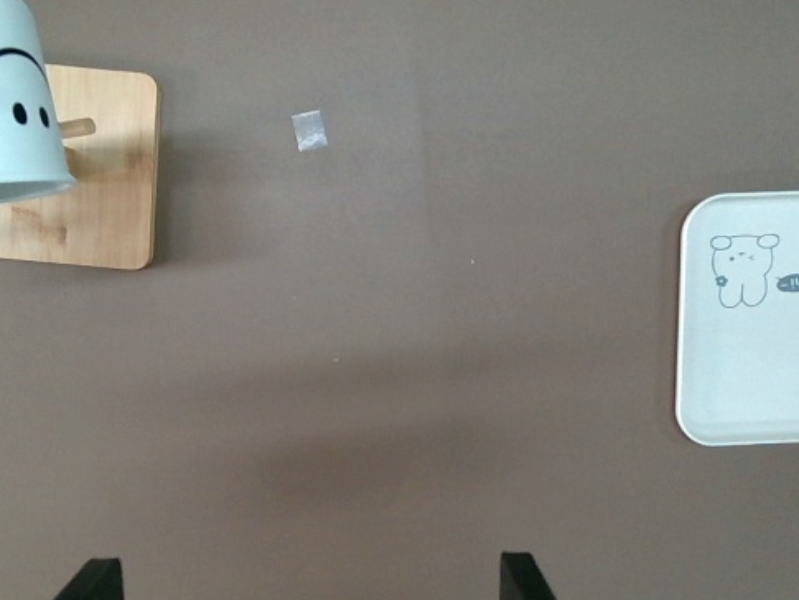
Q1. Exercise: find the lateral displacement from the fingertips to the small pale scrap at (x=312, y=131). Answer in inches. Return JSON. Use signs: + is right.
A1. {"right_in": -1.1}

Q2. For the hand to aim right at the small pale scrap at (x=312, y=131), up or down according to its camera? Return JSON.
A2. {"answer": "up"}

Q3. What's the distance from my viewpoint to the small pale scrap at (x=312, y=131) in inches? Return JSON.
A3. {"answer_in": 20.9}

